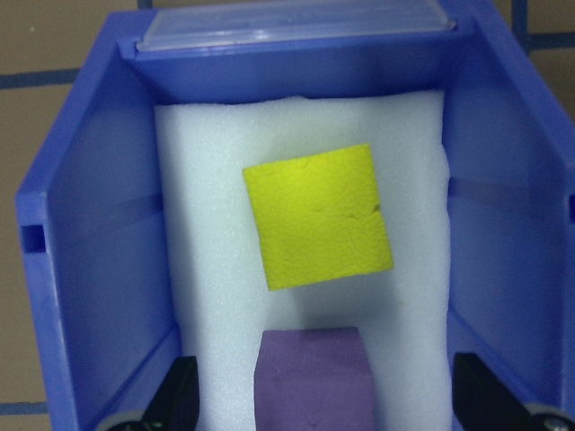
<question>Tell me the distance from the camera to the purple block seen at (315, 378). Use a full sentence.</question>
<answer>From the viewpoint of this photo, the purple block seen at (315, 378) is 20.2 cm away.</answer>
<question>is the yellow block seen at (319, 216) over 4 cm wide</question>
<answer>yep</answer>
